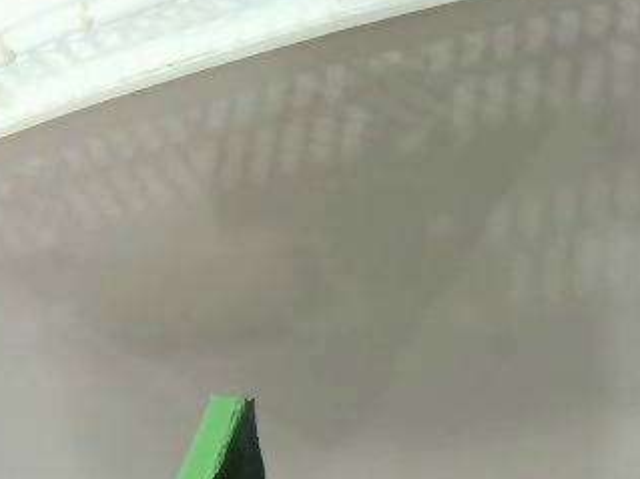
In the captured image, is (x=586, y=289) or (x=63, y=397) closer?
(x=586, y=289)

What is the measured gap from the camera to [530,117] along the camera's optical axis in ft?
0.779

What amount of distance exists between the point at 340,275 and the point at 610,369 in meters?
0.101

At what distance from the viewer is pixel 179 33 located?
22.9 centimetres

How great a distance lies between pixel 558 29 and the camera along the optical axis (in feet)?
0.764

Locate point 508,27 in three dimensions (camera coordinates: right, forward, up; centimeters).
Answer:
(6.4, 23.7, 7.3)

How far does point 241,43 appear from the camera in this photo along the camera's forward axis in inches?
9.68

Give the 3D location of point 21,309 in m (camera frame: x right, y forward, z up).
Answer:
(-0.126, 0.289, -0.030)

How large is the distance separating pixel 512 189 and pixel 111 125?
15.3 cm

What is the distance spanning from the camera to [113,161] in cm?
27.4

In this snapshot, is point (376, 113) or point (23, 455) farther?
point (23, 455)

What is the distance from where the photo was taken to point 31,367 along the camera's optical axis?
11.40 inches

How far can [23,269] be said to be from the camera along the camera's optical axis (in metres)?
0.287

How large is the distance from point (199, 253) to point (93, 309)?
0.172 ft

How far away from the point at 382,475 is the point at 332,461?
0.75 inches

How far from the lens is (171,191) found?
269mm

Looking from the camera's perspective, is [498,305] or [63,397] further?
[63,397]

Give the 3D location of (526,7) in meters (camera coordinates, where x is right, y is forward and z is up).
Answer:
(0.070, 0.235, 0.080)

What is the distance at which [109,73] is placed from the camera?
0.814 feet

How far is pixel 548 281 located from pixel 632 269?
30mm

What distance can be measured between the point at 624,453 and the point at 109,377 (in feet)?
0.650
